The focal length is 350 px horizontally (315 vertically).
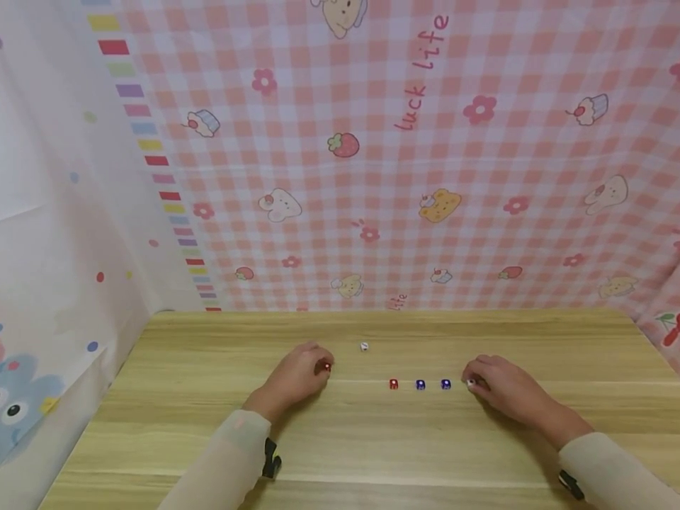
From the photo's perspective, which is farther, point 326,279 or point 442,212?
point 326,279

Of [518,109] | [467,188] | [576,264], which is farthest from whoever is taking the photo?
[576,264]

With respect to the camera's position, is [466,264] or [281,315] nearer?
[466,264]

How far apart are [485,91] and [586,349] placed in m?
0.54

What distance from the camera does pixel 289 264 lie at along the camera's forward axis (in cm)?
67.9

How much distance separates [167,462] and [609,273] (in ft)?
2.76

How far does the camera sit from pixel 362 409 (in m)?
0.59

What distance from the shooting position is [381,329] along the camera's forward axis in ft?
2.39

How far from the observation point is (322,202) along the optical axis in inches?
22.63

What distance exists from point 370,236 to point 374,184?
0.11 meters

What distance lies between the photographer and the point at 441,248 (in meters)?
0.64

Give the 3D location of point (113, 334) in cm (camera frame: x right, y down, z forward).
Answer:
(-41.9, 16.3, 63.9)

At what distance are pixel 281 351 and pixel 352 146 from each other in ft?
1.48

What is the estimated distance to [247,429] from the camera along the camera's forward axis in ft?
1.51

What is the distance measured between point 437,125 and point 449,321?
44.1 centimetres

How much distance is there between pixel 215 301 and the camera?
76.6 cm

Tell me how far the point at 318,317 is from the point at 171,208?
38.0 cm

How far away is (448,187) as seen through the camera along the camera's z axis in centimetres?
55.5

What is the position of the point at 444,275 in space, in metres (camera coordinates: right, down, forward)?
(0.202, 0.045, 0.691)

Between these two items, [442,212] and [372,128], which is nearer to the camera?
[372,128]

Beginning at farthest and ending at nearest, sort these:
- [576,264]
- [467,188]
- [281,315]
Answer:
[281,315]
[576,264]
[467,188]

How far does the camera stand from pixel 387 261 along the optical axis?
2.186 feet

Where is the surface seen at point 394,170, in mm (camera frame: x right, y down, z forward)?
(82, -140, 534)
